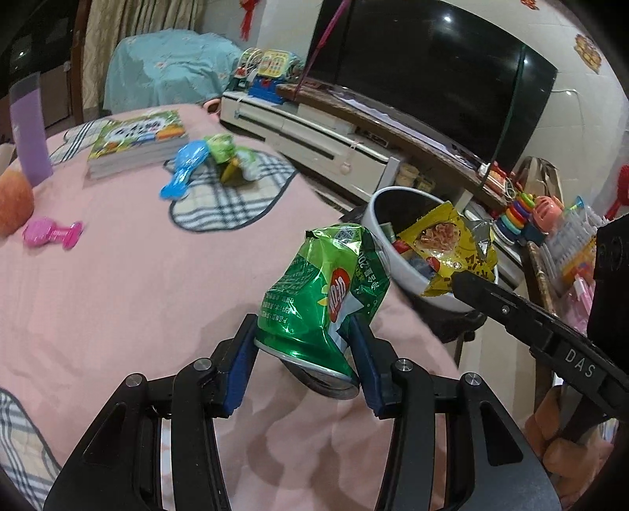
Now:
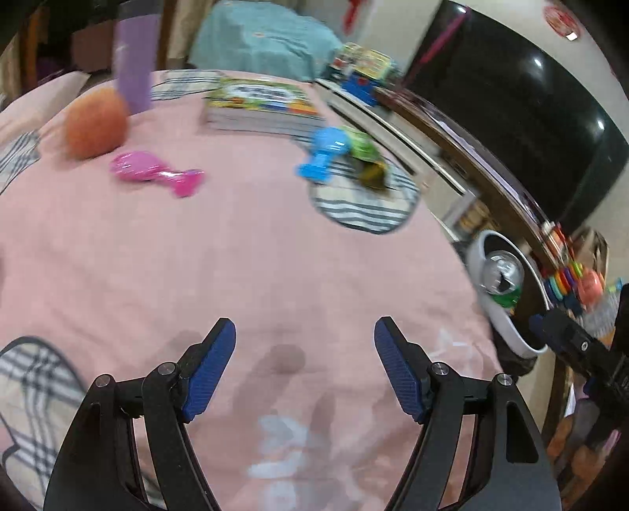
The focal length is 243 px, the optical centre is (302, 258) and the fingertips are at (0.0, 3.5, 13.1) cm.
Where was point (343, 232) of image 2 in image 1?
[196, 239]
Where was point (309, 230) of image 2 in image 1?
[164, 247]
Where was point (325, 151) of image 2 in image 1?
[184, 167]
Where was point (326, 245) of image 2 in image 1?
[177, 256]
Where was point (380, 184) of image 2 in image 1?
[242, 180]
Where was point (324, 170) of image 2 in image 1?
[181, 185]
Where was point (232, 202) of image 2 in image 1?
[103, 241]
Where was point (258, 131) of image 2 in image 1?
[133, 168]
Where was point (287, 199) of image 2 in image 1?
[149, 224]
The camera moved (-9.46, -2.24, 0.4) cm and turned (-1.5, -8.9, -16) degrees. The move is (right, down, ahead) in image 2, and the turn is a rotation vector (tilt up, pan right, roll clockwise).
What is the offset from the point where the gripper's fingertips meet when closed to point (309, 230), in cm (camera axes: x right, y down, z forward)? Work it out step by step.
Match in image 1: (164, 247)
Lens distortion: too large to triangulate
Depth ≈ 21.1 cm
Right of the camera = (x - centre x) · depth / focal length = (309 - 302) · 21.1 / 243 = 0.6 cm
Down from the camera = (y - centre y) · depth / focal length = (230 - 258) · 21.1 / 243 = -2.4 cm
Offset = (right, down, depth) - fingertips = (0.6, -2.4, 21.1) - (0.0, 3.5, 13.1) = (0.6, -5.9, 8.0) cm
If I closed now, would that point be between the fingertips? no
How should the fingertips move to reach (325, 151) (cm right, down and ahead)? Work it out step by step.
Match in image 1: (184, 167)
Lens distortion: too large to triangulate
Depth ≈ 27.0 cm
Right of the camera ≈ 2.8 cm
Down from the camera ≈ -12.8 cm
Offset = (right, down, depth) - fingertips = (2.8, -12.8, 27.0) - (0.0, 3.5, 13.1) = (2.8, -16.3, 13.9) cm
If I closed now, would that point be between the fingertips? no
